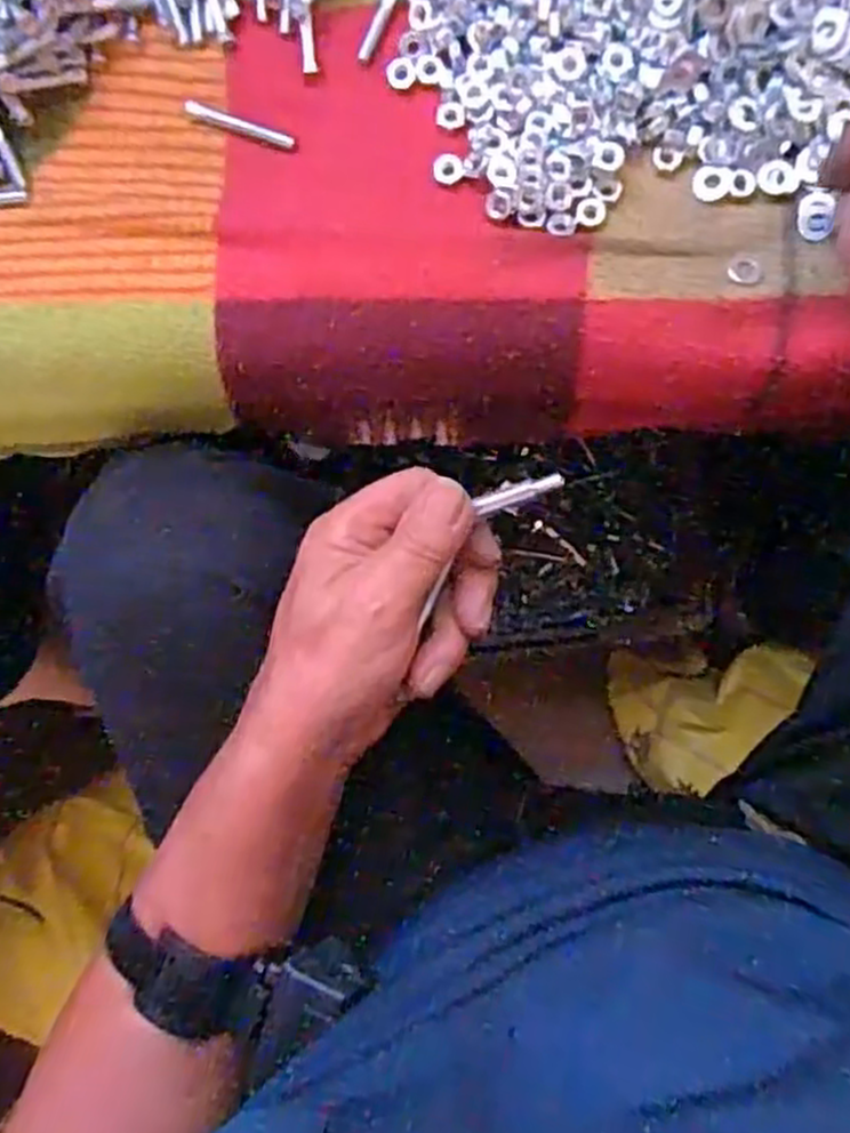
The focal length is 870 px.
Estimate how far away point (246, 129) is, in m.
0.435
